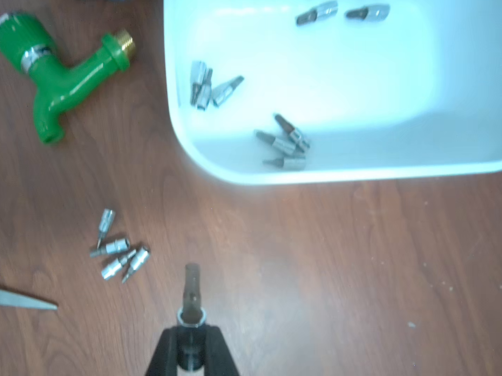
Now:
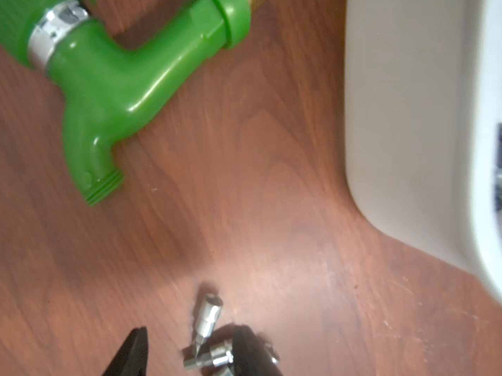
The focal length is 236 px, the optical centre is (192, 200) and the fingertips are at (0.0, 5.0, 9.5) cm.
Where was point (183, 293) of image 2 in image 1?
[95, 207]
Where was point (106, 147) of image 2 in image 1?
[54, 114]
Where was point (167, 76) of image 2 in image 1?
[87, 81]
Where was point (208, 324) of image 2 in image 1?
[106, 222]
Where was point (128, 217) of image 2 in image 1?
[66, 157]
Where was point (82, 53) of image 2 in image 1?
[44, 68]
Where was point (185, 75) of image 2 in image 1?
[96, 82]
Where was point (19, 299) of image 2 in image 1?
out of view
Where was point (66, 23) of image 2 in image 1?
[38, 54]
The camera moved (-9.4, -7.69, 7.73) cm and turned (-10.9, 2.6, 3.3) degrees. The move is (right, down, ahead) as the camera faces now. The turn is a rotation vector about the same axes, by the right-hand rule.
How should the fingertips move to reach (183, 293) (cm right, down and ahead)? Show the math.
Same point in image 1: (95, 207)
Lens distortion: small
Corrected for the turn = (95, 207) rotated by (10.9, -2.6, -3.3) degrees = (80, 168)
Shift in y = 168 - 293 = -125 px
Pixels from centre = 168 - 200 = -32 px
Depth = (focal length · move down - pixels from centre · move ahead) / shift = (236 · (-7.69) - (-32) · 7.73) / (-125) = (-1814.84 - (-247.36)) / (-125) = -1567.48 / (-125) = 12.5 cm
Right of the camera ≈ -0.5 cm
Down from the camera ≈ 4.6 cm
Offset = (right, down, depth) - fingertips = (-0.5, 4.6, 12.5) - (0.0, 5.0, 9.5) = (-0.5, -0.4, 3.0) cm
Would closing now pinch that exact spot? no
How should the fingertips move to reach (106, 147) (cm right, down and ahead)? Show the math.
Same point in image 1: (54, 114)
Lens distortion: small
Corrected for the turn = (54, 114) rotated by (10.9, -2.6, -3.3) degrees = (19, 65)
Shift in x = 19 - 106 = -87 px
Pixels from centre = 19 - 192 = -173 px
Depth = (focal length · move right - pixels from centre · move ahead) / shift = (236 · (-9.4) - (-173) · 7.73) / (-87) = (-2218.4 - (-1337.29)) / (-87) = -881.11 / (-87) = 10.1 cm
Right of the camera ≈ -3.7 cm
Down from the camera ≈ -2.1 cm
Offset = (right, down, depth) - fingertips = (-3.7, -2.1, 10.1) - (0.0, 5.0, 9.5) = (-3.7, -7.1, 0.6) cm
Would closing now pinch that exact spot? no
